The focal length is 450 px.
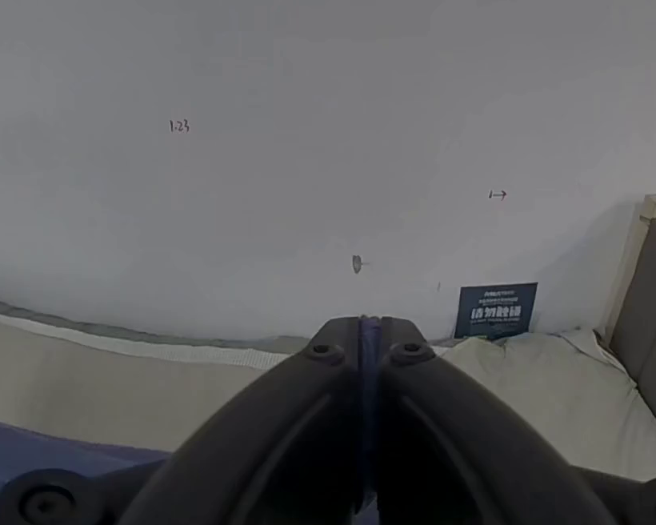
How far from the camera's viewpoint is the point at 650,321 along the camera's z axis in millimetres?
744

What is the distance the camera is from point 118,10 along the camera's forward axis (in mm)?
676

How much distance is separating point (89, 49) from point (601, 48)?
968 millimetres

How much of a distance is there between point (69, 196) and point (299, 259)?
51.4cm

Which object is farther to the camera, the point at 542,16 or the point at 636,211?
the point at 636,211

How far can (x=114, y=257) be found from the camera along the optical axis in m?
0.949

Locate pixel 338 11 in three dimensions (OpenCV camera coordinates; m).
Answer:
(0.011, -0.407, 0.663)

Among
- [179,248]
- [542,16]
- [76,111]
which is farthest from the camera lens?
[179,248]

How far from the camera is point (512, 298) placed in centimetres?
96.2

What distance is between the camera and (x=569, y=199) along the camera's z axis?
82.9 centimetres

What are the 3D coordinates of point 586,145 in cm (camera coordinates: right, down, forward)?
(50.2, -20.5, 76.4)

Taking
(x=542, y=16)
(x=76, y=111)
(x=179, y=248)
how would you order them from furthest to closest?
(x=179, y=248) → (x=76, y=111) → (x=542, y=16)

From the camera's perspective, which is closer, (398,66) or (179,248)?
(398,66)

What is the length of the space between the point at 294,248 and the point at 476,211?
365 mm

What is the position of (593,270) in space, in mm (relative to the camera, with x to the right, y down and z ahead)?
(591, 46, 922)

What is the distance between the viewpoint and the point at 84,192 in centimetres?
87.5

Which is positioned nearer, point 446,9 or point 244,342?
point 446,9

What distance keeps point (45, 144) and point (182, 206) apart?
33.5cm

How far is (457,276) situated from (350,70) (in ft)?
1.568

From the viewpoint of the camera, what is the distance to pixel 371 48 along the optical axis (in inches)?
27.32

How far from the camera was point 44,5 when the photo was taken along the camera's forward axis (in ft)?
2.206

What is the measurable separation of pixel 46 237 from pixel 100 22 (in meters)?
0.511

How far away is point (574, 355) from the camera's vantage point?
0.869 meters
